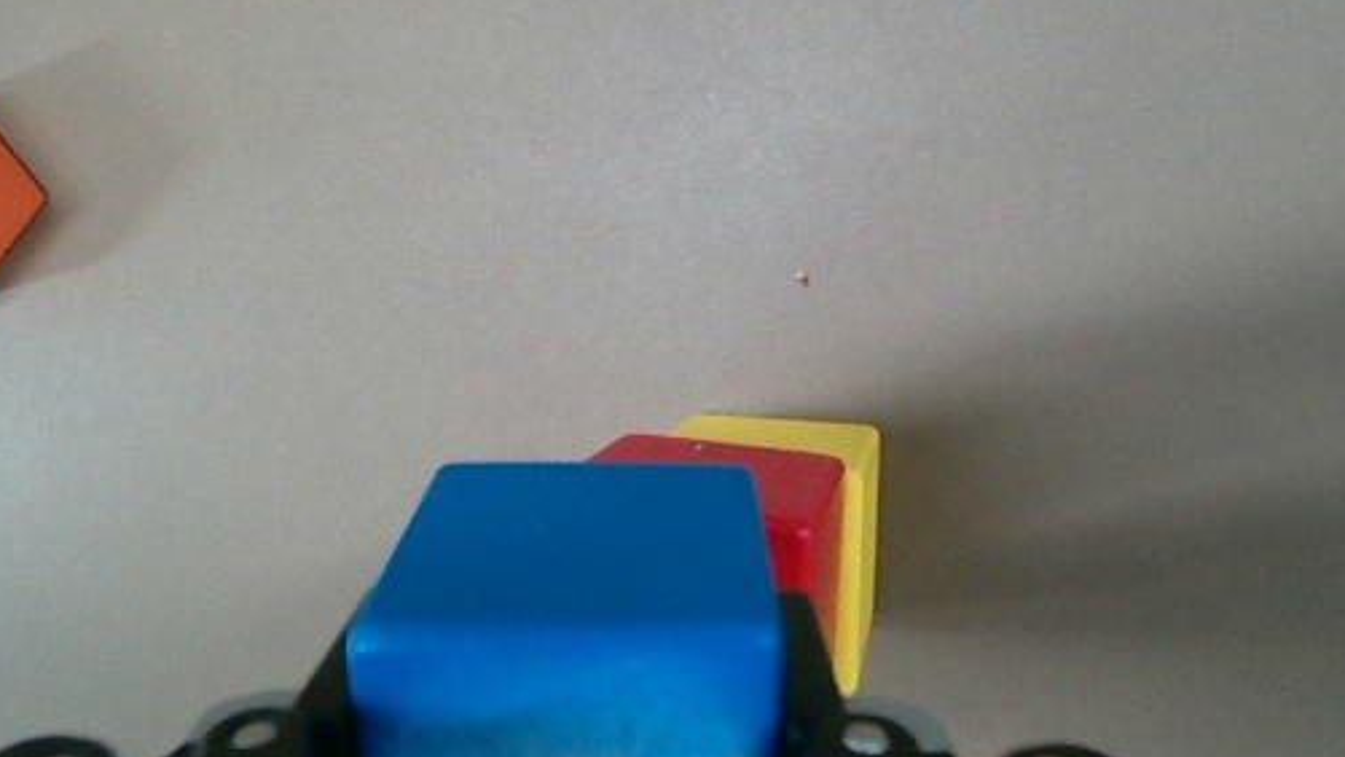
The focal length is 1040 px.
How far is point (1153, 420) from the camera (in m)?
0.25
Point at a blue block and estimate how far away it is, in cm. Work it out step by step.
Pixel: (565, 642)
Edge pixels: (353, 687), (779, 687)
Apparent size = 779 − 353 = 426 px
Physical size ≈ 5.0 cm
Depth = focal length × physical size / apparent size = 1040 × 5.0 / 426 = 12.2 cm
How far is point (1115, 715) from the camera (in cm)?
25.1
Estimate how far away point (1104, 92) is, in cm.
24.5
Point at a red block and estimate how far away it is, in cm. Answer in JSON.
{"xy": [798, 487], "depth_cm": 19.2}
